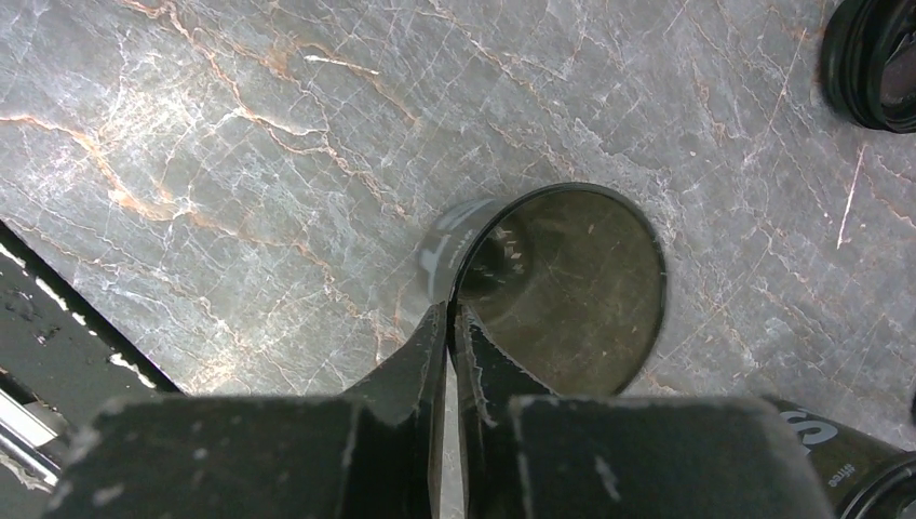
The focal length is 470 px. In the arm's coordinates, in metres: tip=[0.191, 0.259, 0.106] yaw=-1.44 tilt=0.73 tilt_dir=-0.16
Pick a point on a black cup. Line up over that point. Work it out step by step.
Black cup: at (866, 469)
Where the gripper would land: (406, 256)
Offset right in the image ≈ 0.226 m
Offset up in the image ≈ -0.109 m
Image right, in the arm's axes = (cos(yaw), sin(yaw)) = (cos(-1.44), sin(-1.44)) = (0.130, -0.991)
Image up, in the arm's axes = (-sin(yaw), cos(yaw)) = (0.991, 0.130)
Move = offset right × image right + offset up × image up = 0.226 × (0.130, -0.991) + (-0.109) × (0.991, 0.130) = (-0.079, -0.238) m
New position = tip + move = (0.191, 0.259) + (-0.079, -0.238) = (0.112, 0.021) m
Length of the move = √((-0.079)² + (-0.238)²) = 0.251 m
Lined up before the move (within 0.02 m)? 0.251 ≥ 0.02, so no
